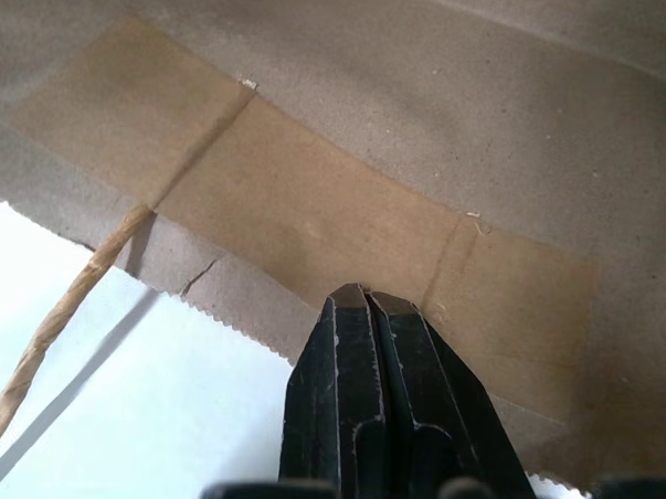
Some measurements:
[request] How far away does point column 488, row 45 sit from the point where this was shot?
[reply] 13.0 centimetres.
[request] Depth to point column 289, row 109, please.
[reply] 12.3 centimetres.
[request] I need to know which is nearer the camera, point column 284, row 274 or point column 516, row 66.
[reply] Point column 284, row 274.
